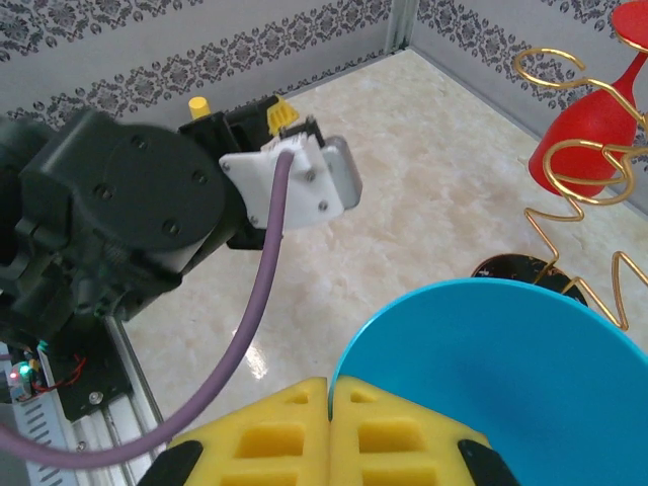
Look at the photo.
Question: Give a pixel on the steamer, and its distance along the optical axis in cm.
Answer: This photo doesn't show any steamer.

Question: Please verify whether the lens is less than 60 centimetres from the white screwed-on mount. Return a boolean.
Answer: True

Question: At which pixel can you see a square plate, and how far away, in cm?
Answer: I don't see the square plate anywhere in the frame.

